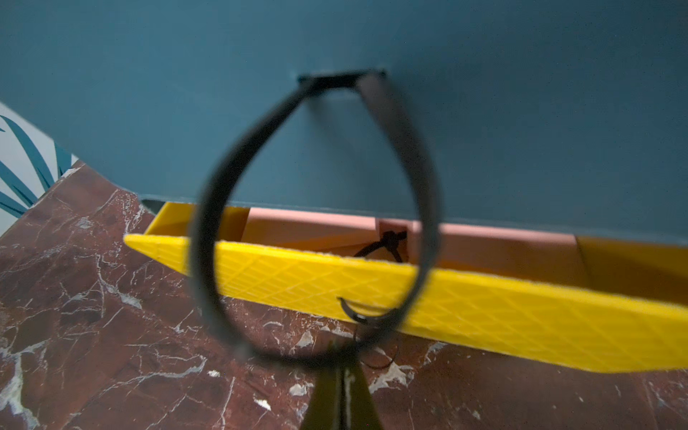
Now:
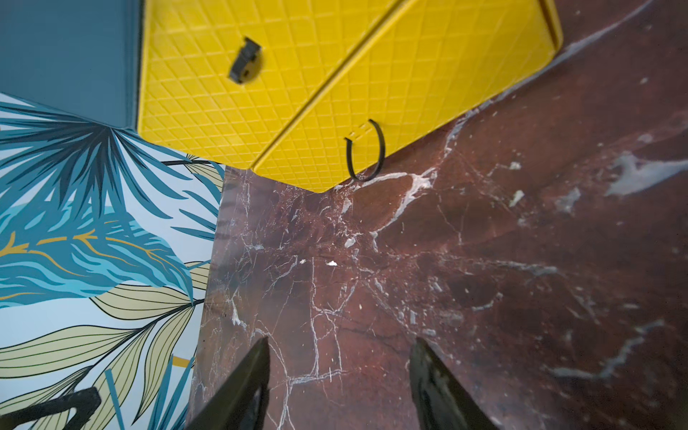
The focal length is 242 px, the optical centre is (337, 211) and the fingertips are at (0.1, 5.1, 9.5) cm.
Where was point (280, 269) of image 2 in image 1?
[164, 361]
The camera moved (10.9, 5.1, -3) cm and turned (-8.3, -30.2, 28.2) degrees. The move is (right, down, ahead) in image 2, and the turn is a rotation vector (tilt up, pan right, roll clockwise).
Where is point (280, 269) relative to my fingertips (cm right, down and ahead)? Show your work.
Same point in image 1: (164, 361)
Lens distortion: small
Without the rotation = (164, 361) rotated by (8.3, 30.2, -28.2) degrees = (378, 325)
Disparity in x = 378 - 280 = 98 px
Pixels from centre = 378 - 337 = 41 px
Depth = (focal length * move right - pixels from centre * move ahead) / disparity = (242 * 10.9 - 41 * (-3)) / 98 = (2637.8 - (-123)) / 98 = 2760.8 / 98 = 28.2 cm
Right of the camera: about -6.7 cm
Down from the camera: about 6.3 cm
Offset = (right, down, depth) - fingertips = (-6.7, 6.3, 28.2) - (0.1, 5.1, 9.5) = (-6.8, 1.2, 18.7) cm
Is that point where the fingertips would close? no
